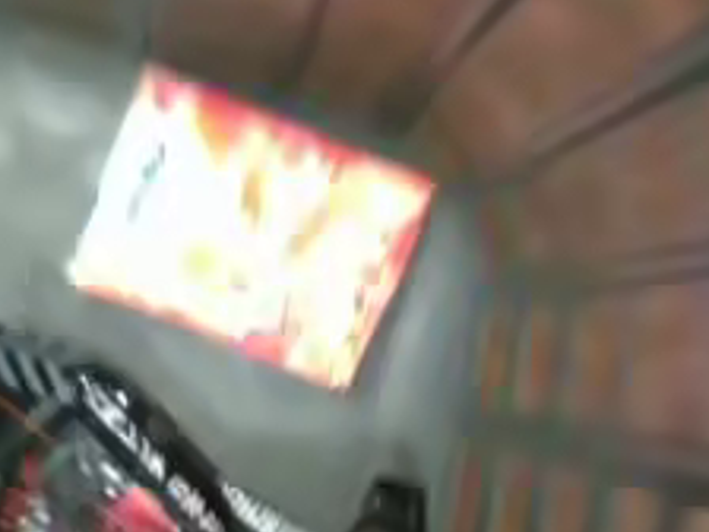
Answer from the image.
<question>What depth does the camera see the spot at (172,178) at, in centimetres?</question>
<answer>21.3 centimetres.</answer>
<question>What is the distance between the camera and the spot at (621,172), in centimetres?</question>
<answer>18.7 centimetres, roughly.</answer>
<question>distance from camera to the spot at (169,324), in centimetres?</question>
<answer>23.8 centimetres, roughly.</answer>
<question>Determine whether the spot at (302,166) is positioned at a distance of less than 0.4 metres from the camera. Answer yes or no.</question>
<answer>yes</answer>
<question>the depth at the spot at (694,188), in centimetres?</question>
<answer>It's 17.1 centimetres away.</answer>
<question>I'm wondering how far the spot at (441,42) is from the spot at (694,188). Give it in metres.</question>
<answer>approx 0.058 metres</answer>
